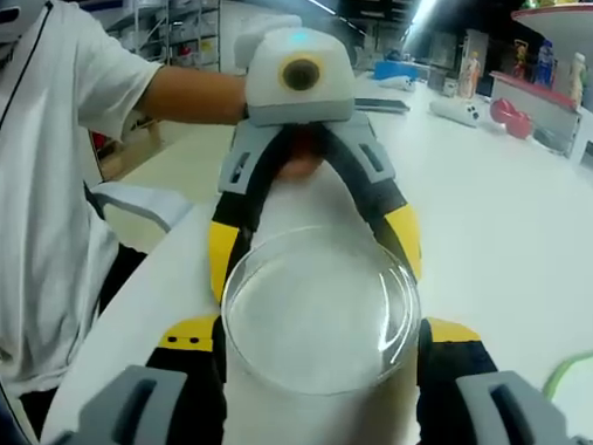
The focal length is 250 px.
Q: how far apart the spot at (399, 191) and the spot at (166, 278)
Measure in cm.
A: Roughly 16.5 centimeters.
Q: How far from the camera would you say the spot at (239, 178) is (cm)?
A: The spot at (239, 178) sits about 15.6 centimeters away.
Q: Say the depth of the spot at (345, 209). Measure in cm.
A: The depth is 20.4 centimeters.
